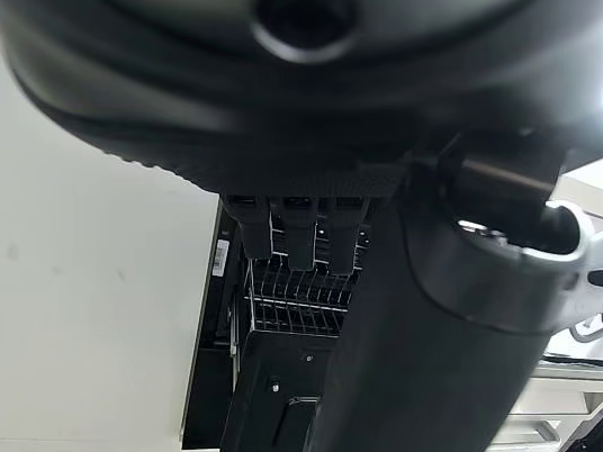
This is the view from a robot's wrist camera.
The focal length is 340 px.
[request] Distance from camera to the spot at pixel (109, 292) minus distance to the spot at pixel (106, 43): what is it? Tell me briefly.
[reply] by 48.5 cm
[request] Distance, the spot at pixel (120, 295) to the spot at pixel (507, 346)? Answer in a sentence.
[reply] They're about 57.7 cm apart.
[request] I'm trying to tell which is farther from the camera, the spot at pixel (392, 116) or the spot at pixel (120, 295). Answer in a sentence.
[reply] My answer is the spot at pixel (120, 295).
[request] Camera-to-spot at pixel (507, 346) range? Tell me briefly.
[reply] Roughly 5.7 cm from the viewpoint.
